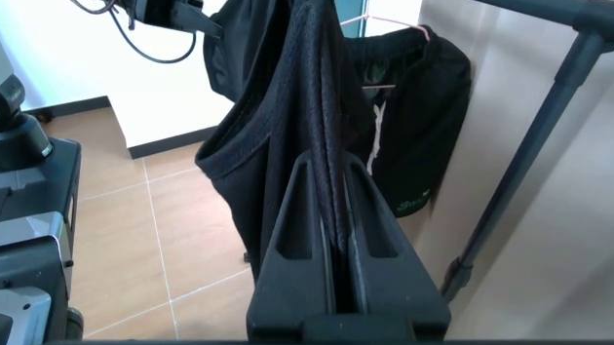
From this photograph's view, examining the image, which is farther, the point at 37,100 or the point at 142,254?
the point at 37,100

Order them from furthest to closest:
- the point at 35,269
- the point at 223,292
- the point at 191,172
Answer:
the point at 191,172 > the point at 223,292 > the point at 35,269

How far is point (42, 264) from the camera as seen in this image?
42.4cm

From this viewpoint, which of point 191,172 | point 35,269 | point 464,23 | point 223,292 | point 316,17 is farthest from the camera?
point 191,172

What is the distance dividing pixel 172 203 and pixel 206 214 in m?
0.21

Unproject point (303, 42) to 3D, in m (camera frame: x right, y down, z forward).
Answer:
(-0.001, -0.051, 0.121)

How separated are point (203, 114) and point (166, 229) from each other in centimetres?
82.5

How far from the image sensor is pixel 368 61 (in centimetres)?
57.9

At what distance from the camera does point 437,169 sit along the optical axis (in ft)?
2.37

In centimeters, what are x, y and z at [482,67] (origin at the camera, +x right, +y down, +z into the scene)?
(32.5, -19.4, 57.7)

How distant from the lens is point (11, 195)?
0.49 metres

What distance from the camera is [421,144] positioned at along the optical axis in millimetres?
662

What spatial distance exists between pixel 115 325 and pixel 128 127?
1.18 meters

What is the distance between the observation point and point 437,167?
28.22 inches

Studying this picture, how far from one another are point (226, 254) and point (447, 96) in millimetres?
1144

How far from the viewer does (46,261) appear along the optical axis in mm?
428

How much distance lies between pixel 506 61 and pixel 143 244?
1515 mm

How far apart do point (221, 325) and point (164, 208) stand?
2.369 ft

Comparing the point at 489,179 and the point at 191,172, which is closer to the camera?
the point at 489,179

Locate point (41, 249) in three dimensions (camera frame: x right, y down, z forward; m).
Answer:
(-0.381, 0.110, 0.435)

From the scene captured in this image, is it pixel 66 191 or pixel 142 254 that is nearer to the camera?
pixel 66 191

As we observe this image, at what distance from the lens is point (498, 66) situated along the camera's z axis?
0.56 m

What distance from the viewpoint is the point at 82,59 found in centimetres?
194.0
